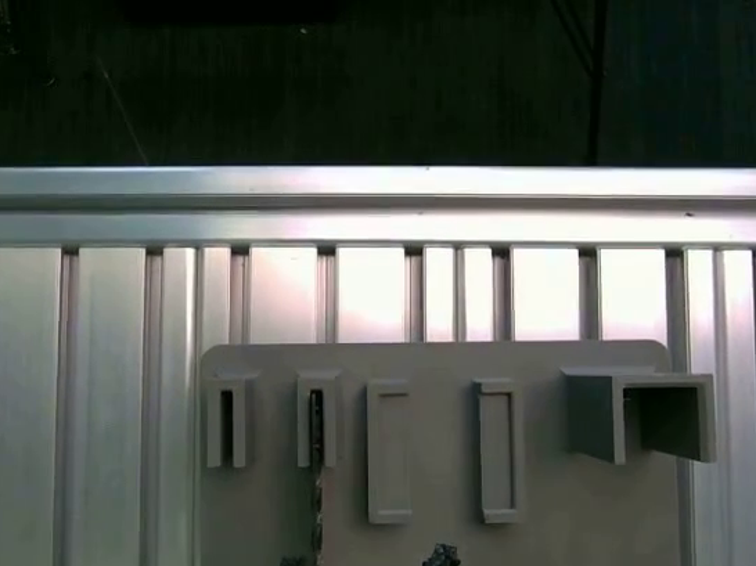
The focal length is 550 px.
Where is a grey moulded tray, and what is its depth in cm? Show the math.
Pixel: (528, 453)
Opposite edges: (200, 503), (677, 503)
Size in the image = 677 - 200 = 477 px
Real size ~ 20.9 cm
Distance = focal length * real size / size in the image = 550 * 20.9 / 477 = 24.1 cm
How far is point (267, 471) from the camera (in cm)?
24.0
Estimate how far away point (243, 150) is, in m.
1.08
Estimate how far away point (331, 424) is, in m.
0.22
